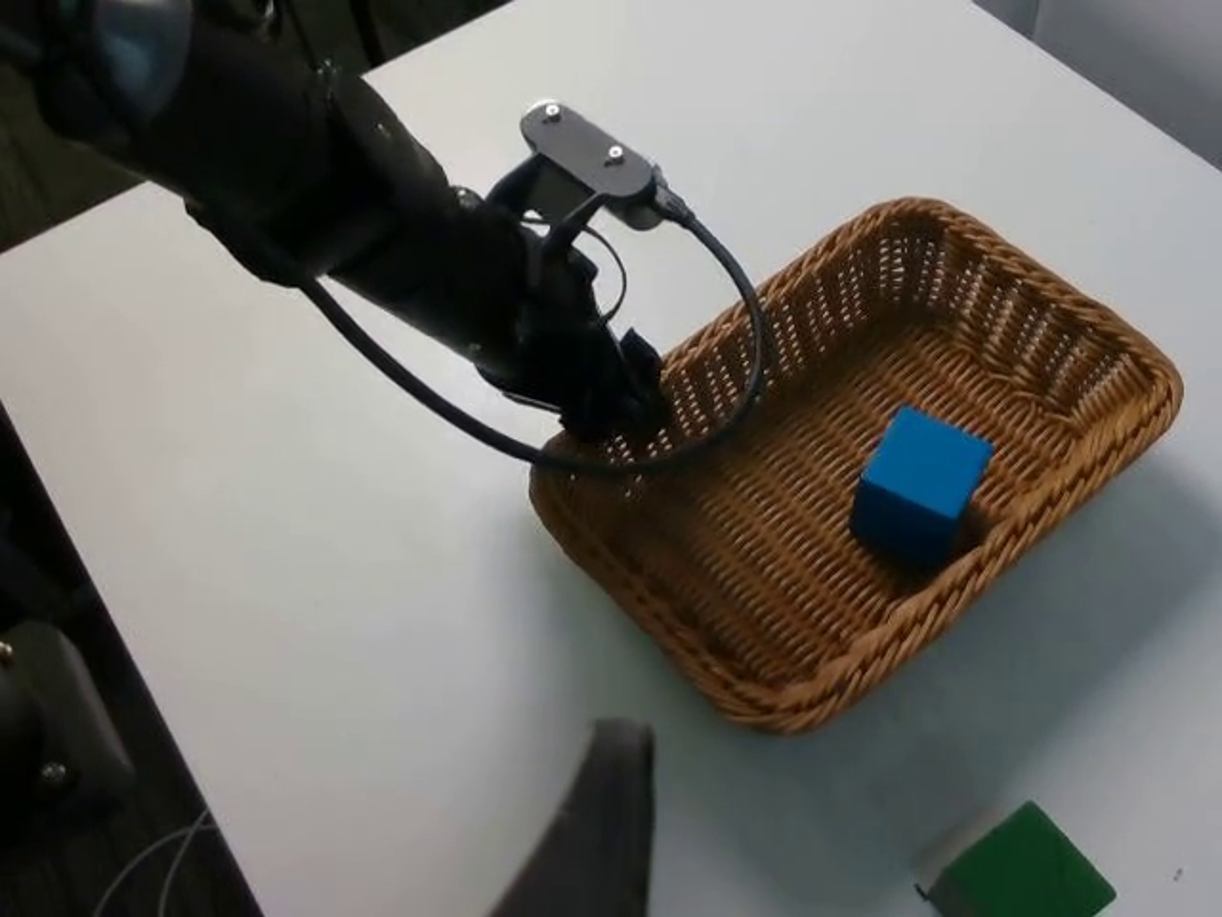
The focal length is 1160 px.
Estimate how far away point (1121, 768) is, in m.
0.550
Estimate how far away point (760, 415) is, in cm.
65.7
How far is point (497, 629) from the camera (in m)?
0.607
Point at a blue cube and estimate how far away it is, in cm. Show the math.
Location: (919, 482)
Endpoints: (891, 557), (942, 423)
Span in pixels = √((942 − 891)² + (557 − 423)²) = 143 px
Actual span ≈ 7.3 cm
Distance = focal length × actual span / span in pixels = 1160 × 7.3 / 143 = 59.2 cm
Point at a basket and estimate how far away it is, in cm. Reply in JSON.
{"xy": [728, 553], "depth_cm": 61.1}
